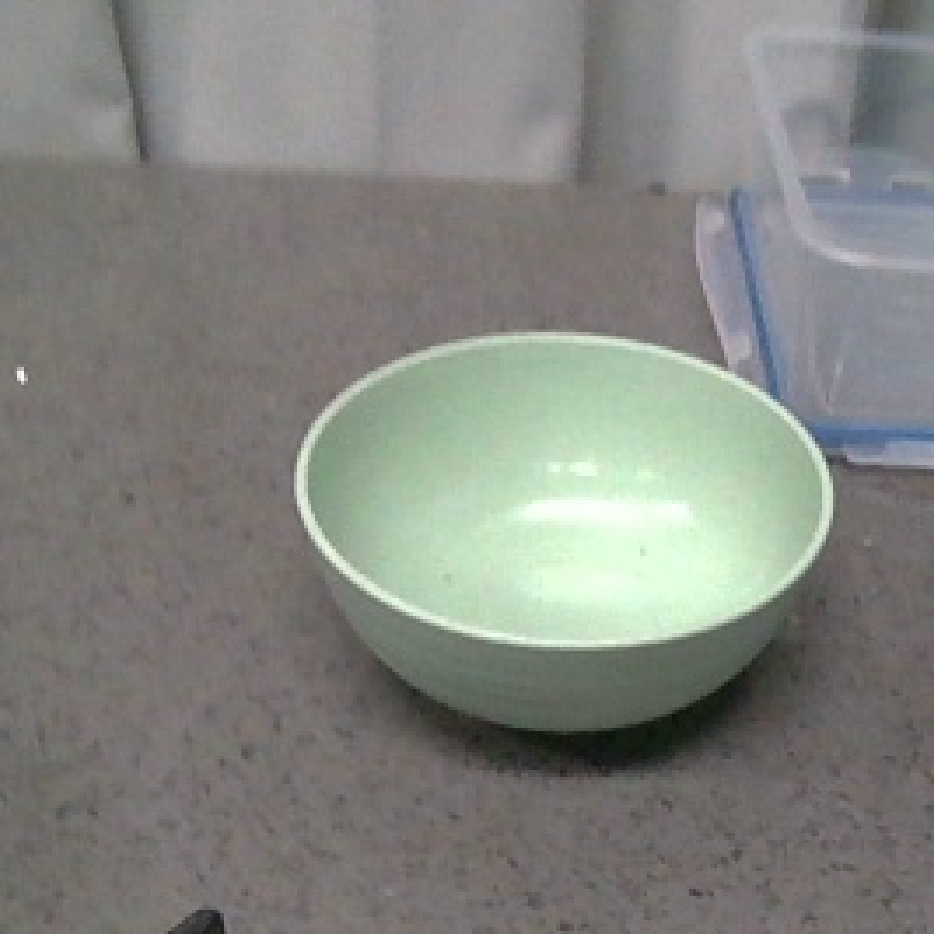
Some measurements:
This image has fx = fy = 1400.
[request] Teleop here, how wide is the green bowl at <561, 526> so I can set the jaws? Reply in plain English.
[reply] Edge to edge, the green bowl at <561, 526> spans 5.1 inches.
